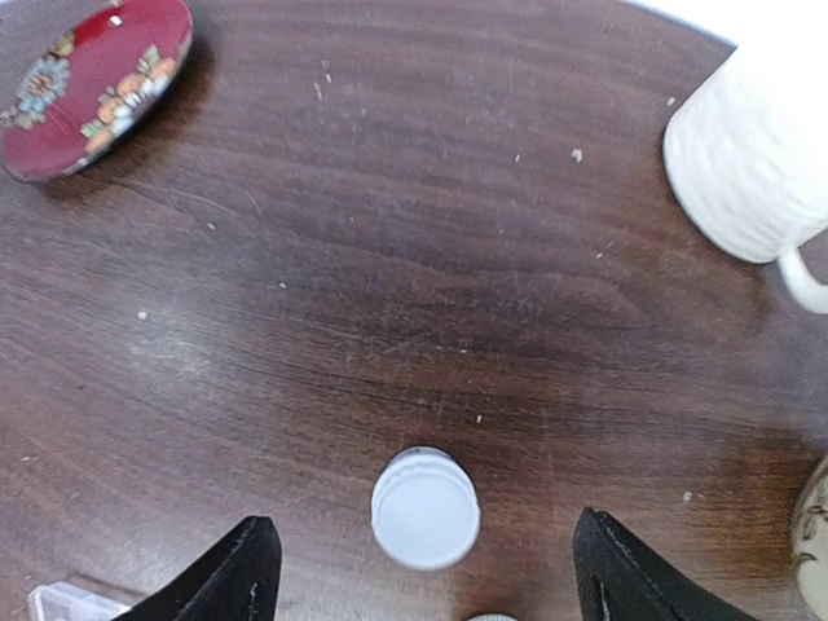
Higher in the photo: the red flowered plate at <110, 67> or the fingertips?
The red flowered plate at <110, 67>
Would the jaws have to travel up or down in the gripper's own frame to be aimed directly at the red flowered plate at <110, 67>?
Up
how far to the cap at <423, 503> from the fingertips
Around 0.7 in
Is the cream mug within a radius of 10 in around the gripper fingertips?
Yes
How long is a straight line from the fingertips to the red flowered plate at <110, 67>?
Around 12.6 in
